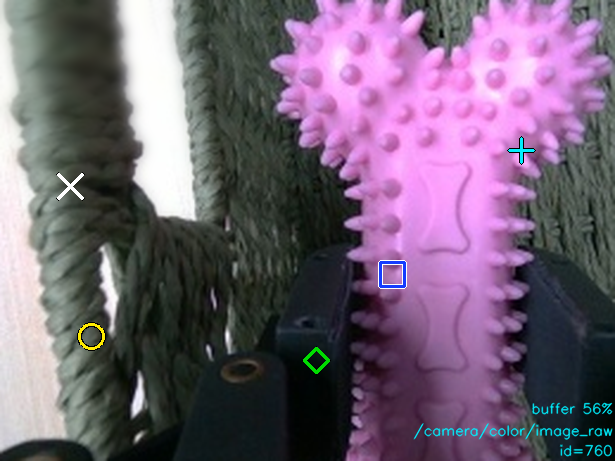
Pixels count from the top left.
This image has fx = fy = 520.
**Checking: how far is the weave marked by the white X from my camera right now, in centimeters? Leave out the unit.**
6.8

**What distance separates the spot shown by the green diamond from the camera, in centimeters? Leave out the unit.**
6.9

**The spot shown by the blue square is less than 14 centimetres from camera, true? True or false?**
true

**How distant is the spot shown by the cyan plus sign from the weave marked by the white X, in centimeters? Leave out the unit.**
6.0

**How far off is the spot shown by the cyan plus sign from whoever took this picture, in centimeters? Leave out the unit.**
7.2

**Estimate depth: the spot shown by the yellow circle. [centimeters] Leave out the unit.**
6.8

